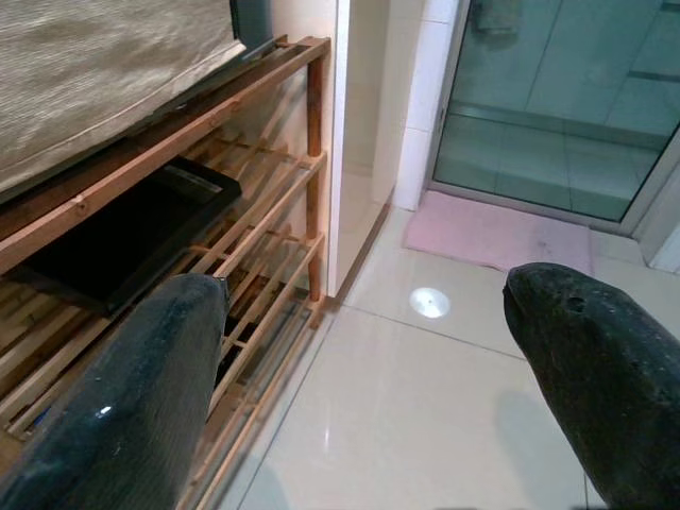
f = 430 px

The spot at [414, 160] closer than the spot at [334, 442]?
no
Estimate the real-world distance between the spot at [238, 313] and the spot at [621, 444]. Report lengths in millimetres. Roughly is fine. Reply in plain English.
My estimate is 717 mm.
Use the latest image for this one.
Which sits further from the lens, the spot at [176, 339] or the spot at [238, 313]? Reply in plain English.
The spot at [238, 313] is further away.
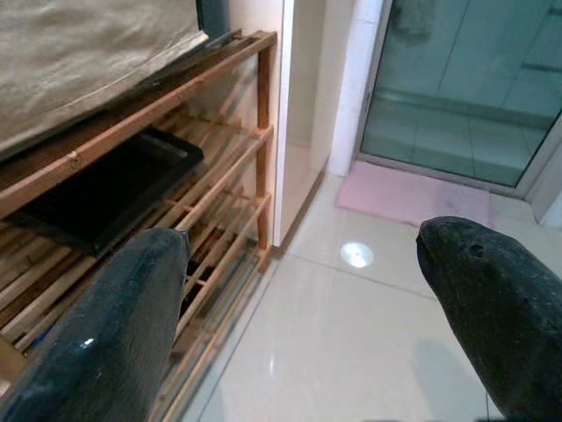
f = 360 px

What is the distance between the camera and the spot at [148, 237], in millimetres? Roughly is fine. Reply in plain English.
About 82 mm from the camera.
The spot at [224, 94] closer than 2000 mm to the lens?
yes
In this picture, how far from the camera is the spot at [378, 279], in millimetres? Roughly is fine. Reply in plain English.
Approximately 959 mm.
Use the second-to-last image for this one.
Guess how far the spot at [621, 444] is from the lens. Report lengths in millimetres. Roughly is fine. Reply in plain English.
66 mm from the camera.
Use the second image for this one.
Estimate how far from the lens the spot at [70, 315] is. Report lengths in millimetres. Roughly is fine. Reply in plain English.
60 mm.
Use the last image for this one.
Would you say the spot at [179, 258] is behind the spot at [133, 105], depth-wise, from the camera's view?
no
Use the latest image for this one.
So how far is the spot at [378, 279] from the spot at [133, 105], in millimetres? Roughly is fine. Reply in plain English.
My estimate is 781 mm.
